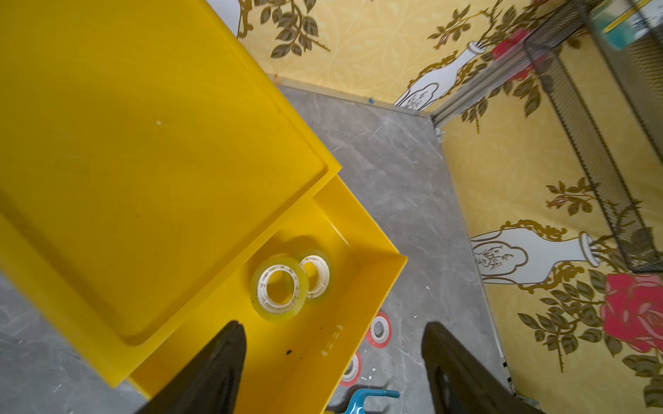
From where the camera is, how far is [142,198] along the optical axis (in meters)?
0.138

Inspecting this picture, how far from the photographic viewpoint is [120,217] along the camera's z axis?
0.430ft

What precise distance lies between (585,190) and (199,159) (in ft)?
2.298

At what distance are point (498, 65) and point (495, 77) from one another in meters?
0.028

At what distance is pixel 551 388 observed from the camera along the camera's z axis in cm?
55.2

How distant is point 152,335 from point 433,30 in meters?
0.619

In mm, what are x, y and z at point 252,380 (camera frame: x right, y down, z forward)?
(-65, 135, 201)

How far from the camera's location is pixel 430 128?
0.702m

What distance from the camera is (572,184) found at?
0.510m

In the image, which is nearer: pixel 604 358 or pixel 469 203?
pixel 604 358

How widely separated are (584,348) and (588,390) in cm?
8.0

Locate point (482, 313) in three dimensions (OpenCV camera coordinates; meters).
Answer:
(0.361, 0.238, 0.576)

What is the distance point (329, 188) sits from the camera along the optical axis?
0.234 m

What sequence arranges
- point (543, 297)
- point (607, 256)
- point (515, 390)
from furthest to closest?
1. point (515, 390)
2. point (543, 297)
3. point (607, 256)

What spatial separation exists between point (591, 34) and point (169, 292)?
2.173 feet

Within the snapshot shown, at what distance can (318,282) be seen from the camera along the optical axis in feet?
0.776

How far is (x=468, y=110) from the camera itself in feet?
2.285

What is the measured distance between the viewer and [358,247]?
265mm

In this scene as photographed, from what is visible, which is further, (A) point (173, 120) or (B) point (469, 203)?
(B) point (469, 203)

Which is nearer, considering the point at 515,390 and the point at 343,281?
the point at 343,281

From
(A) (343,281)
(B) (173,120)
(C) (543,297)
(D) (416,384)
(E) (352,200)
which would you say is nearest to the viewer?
(B) (173,120)

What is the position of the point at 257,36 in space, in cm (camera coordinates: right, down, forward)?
(-13.5, -29.4, 42.8)

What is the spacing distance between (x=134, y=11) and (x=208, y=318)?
0.722 ft
